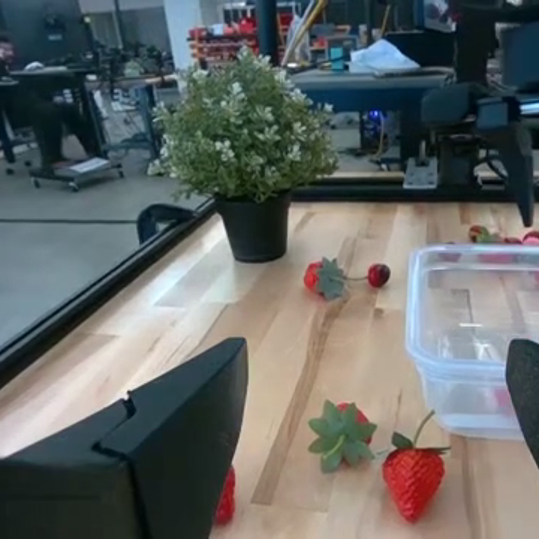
Pulling a blind down over this picture from the top, which disappears first: the small red fruit at 379,271 or the strawberry at 412,469? the small red fruit
A card covers exactly one half of the image, right or left. Which half must it be if the small red fruit at 379,271 is hidden? right
If a pan meant to centre the small red fruit at 379,271 went the wrong way, which edge of the view would the small red fruit at 379,271 drift toward, left or right? right
For a person facing the camera, which one is on their left, the potted plant or the strawberry at 412,469? the strawberry
If the robot collected items in top-down order as shown in the photo, which of the potted plant or the small red fruit at 379,271 would be collected earlier? the potted plant
Someone named the side of the potted plant that the strawberry at 412,469 is on and got it right. Which side did they name, left or right? right
